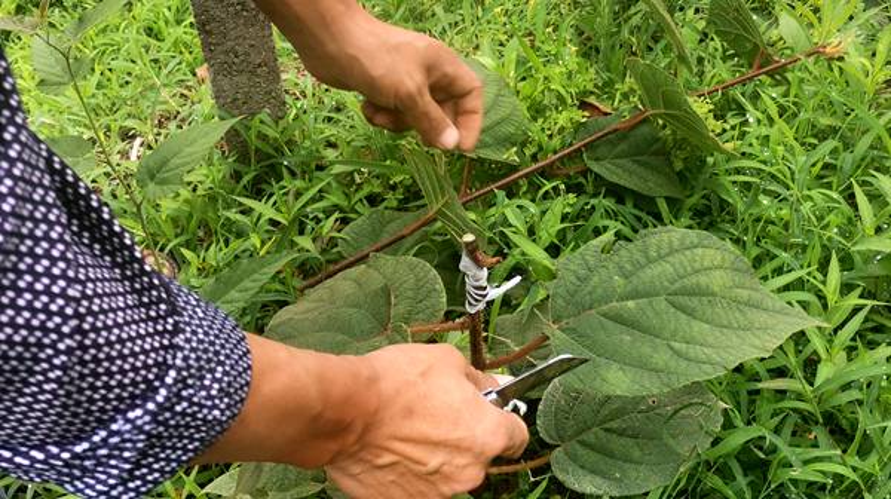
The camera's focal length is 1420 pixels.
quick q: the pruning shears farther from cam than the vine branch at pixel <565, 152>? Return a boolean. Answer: false
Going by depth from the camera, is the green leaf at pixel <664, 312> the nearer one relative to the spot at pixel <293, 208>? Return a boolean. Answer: true
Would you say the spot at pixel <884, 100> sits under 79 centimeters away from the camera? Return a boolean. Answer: false
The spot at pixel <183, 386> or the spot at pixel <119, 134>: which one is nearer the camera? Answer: the spot at pixel <183, 386>
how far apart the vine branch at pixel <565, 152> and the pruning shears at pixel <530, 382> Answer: ~29.3 centimeters
